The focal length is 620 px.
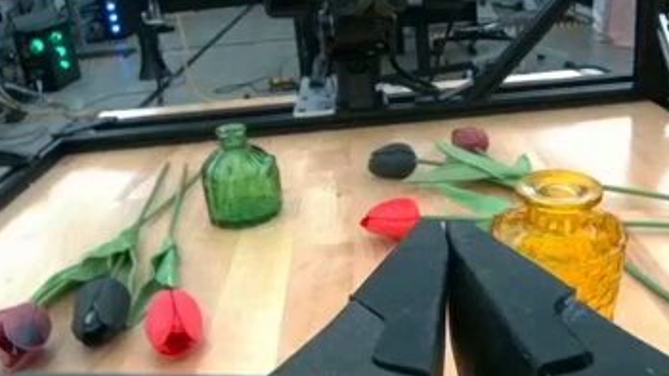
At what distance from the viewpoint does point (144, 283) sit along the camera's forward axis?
47.3cm

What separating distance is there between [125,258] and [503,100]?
475 mm

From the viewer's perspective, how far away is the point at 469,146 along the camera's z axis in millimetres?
614

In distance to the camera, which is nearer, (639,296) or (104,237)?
(639,296)

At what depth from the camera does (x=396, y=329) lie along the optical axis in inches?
2.70

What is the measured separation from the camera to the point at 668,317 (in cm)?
36.5

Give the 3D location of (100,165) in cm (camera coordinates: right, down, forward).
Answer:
(-26.6, -2.7, 73.5)

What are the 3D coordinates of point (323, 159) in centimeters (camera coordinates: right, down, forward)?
(-1.0, -3.2, 67.7)

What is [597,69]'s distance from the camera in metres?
0.869

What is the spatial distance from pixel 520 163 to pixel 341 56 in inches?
10.42

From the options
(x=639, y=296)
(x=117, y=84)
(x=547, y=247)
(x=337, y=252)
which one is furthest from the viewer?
(x=117, y=84)

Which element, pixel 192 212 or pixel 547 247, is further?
pixel 192 212

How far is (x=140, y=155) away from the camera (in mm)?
757

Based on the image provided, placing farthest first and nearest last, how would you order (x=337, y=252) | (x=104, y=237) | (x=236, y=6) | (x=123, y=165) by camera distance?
(x=236, y=6)
(x=123, y=165)
(x=104, y=237)
(x=337, y=252)

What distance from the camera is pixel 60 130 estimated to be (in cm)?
81.0

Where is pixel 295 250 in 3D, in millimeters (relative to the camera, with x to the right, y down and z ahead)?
(-30, 49, 501)

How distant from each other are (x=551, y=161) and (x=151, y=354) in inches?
15.98

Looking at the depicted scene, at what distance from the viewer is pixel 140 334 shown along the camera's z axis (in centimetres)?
42.0

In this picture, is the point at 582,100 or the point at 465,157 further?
the point at 582,100

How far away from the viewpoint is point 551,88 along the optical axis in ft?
2.572

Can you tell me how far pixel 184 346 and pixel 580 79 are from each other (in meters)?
0.620

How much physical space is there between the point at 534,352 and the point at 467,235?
1.42 inches

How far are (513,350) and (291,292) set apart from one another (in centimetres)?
38.4
